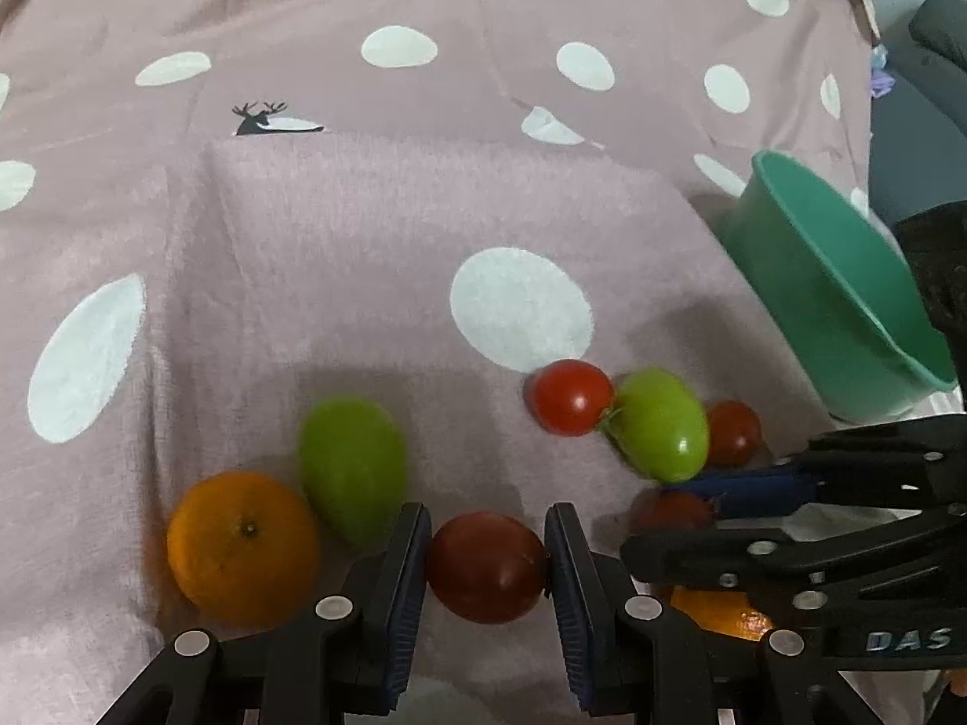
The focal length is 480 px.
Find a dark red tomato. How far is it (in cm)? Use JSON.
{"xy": [487, 566], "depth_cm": 10.3}
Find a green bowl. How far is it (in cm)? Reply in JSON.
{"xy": [840, 293], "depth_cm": 19.0}
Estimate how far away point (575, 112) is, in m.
0.38
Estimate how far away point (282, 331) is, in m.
0.18
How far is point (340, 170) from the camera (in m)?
0.21
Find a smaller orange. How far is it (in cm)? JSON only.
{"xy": [243, 537], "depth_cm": 10.4}
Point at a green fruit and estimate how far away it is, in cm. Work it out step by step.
Location: (352, 452)
Endpoints: (353, 398), (353, 545)
Size in the image = 545 - 398 = 147 px
True size ≈ 4.4 cm
Depth = focal length × true size / size in the image = 480 × 4.4 / 147 = 14.4 cm
